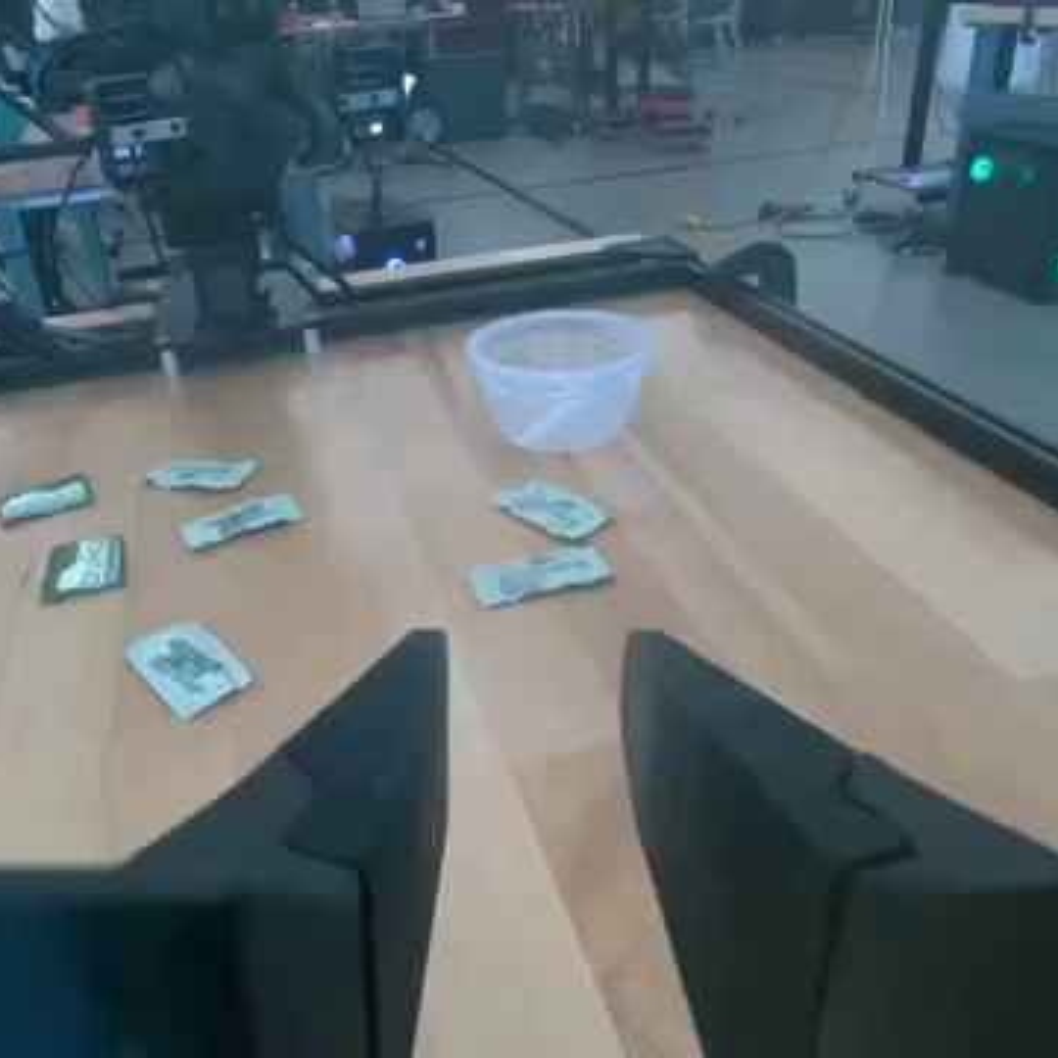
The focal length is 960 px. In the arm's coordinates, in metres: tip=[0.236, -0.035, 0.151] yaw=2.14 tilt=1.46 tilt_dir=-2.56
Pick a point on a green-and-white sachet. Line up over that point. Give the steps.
Green-and-white sachet: at (574, 568)
Going straight down, the gripper lands: below the image
Gap right in the image ~ 0.031 m
Gap up in the image ~ 0.289 m
Image right, in the arm's axes = (cos(yaw), sin(yaw)) = (cos(2.14), sin(2.14)) = (-0.539, 0.842)
Image up, in the arm's axes = (-sin(yaw), cos(yaw)) = (-0.842, -0.539)
Move = gap right * image right + gap up * image up = 0.031 * (-0.539, 0.842) + 0.289 * (-0.842, -0.539) = (-0.260, -0.130) m
Target = tip + move = (0.236, -0.035) + (-0.260, -0.130) = (-0.024, -0.165) m
Distance to move = sqrt((-0.260)**2 + (-0.130)**2) = 0.291 m
Lined up already (within 0.02 m)? 0.291 >= 0.02, so no
